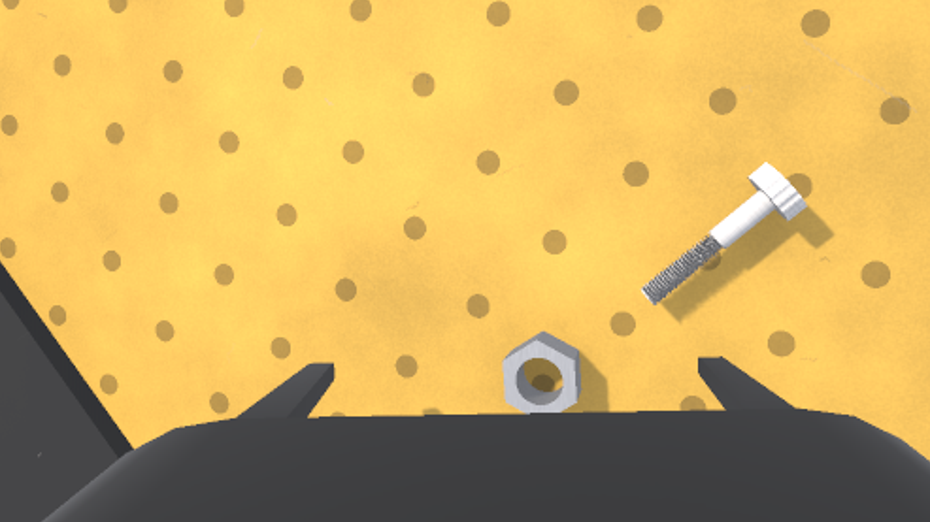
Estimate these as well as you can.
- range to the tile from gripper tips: 178 millimeters.
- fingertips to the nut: 14 millimeters.
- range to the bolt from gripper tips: 64 millimeters.
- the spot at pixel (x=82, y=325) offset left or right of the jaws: Left 142 millimeters.
